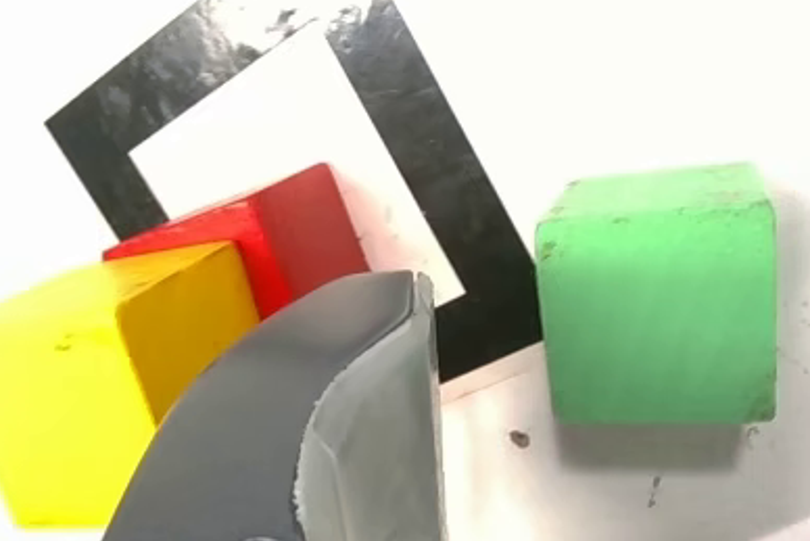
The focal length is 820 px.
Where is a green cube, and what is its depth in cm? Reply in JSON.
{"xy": [660, 293], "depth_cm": 13.8}
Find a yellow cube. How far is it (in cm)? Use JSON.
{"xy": [86, 379], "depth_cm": 13.1}
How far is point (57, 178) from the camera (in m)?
0.214
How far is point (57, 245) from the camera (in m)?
0.222
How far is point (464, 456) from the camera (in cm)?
21.1
